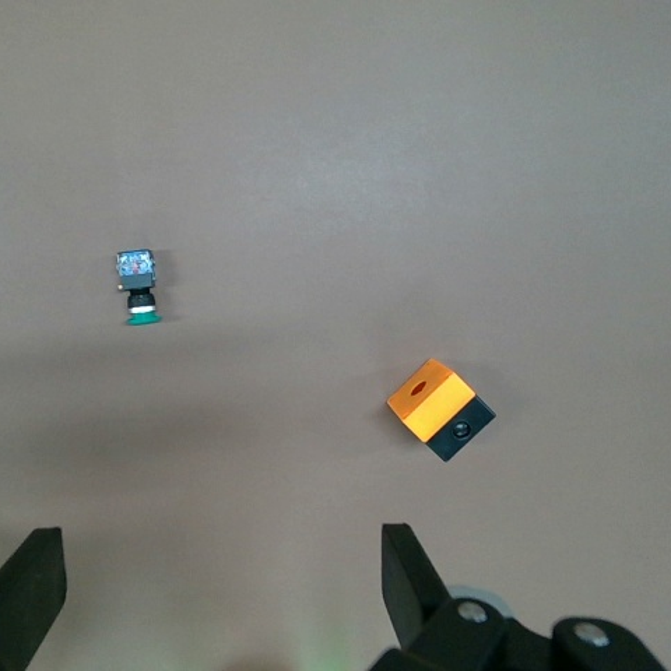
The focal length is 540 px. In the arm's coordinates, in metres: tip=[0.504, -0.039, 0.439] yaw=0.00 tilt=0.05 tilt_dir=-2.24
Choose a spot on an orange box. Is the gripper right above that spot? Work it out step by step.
Orange box: at (441, 407)
Spot straight below the gripper: (256, 330)
Gap right in the image ≈ 0.187 m
Gap up in the image ≈ -0.070 m
Image right, in the arm's axes = (cos(yaw), sin(yaw)) = (cos(0.00), sin(0.00)) = (1.000, 0.000)
Image up, in the arm's axes = (-sin(yaw), cos(yaw)) = (0.000, 1.000)
Move = gap right × image right + gap up × image up = 0.187 × (1.000, 0.000) + (-0.070) × (0.000, 1.000) = (0.187, -0.070) m
Goal = tip + move = (0.504, -0.039) + (0.187, -0.070) = (0.691, -0.109) m
Length of the move = √(0.187² + (-0.070)²) = 0.200 m
Lined up (within 0.02 m)? 0.200 ≥ 0.02, so no
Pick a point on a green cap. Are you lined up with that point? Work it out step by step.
Green cap: at (144, 319)
Spot straight below the gripper: (256, 330)
Gap right in the image ≈ -0.120 m
Gap up in the image ≈ 0.016 m
Image right, in the arm's axes = (cos(yaw), sin(yaw)) = (cos(0.00), sin(0.00)) = (1.000, 0.000)
Image up, in the arm's axes = (-sin(yaw), cos(yaw)) = (0.000, 1.000)
Move = gap right × image right + gap up × image up = -0.120 × (1.000, 0.000) + 0.016 × (0.000, 1.000) = (-0.120, 0.016) m
Goal = tip + move = (0.504, -0.039) + (-0.120, 0.016) = (0.384, -0.023) m
Length of the move = √((-0.120)² + 0.016²) = 0.121 m
Lined up (within 0.02 m)? 0.121 ≥ 0.02, so no
